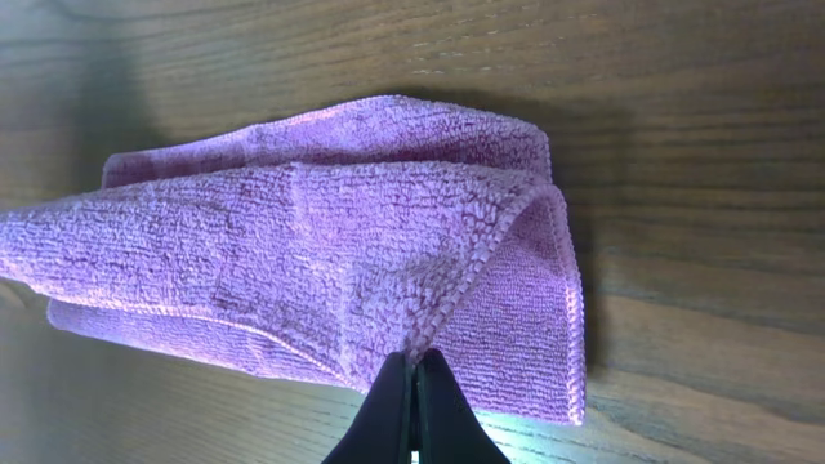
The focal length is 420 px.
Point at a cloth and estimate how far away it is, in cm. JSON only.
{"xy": [322, 245], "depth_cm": 17.3}
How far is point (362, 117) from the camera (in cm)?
18.0
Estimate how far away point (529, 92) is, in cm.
16.1
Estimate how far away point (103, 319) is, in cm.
24.8
